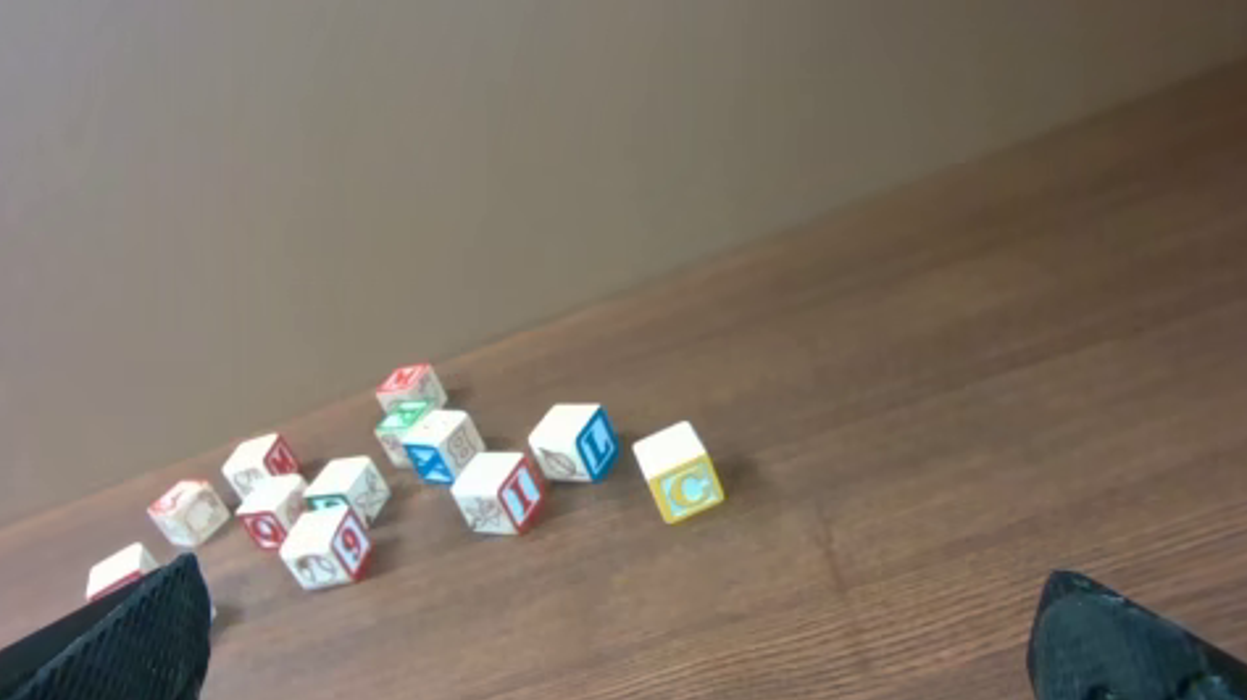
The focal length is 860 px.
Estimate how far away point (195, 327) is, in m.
0.63
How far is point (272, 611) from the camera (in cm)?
44.2
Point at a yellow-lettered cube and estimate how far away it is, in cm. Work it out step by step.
Pixel: (677, 472)
Opposite edges: (661, 430), (697, 511)
Size in the image = √((697 − 661)² + (511 − 430)²) = 89 px
Physical size ≈ 4.0 cm
Depth = focal length × physical size / size in the image = 860 × 4.0 / 89 = 38.7 cm
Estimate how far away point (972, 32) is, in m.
0.59
